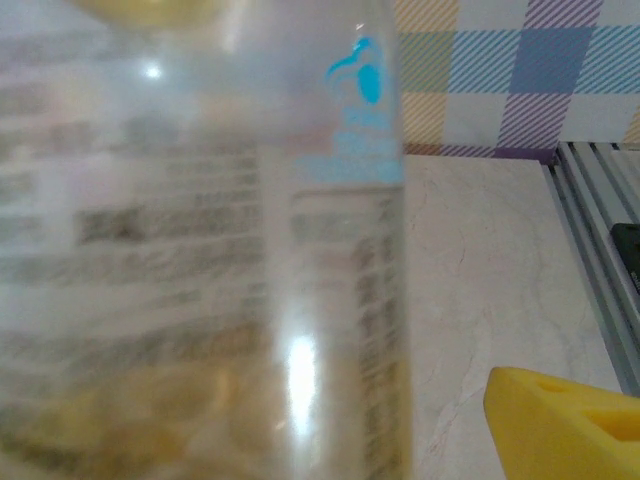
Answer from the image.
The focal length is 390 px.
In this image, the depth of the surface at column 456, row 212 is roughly 50.0 centimetres.
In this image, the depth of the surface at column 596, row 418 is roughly 6.9 centimetres.
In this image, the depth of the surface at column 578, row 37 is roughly 52.3 centimetres.
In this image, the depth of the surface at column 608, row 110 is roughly 56.8 centimetres.
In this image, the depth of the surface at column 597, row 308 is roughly 37.4 centimetres.
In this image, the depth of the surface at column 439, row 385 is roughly 32.6 centimetres.
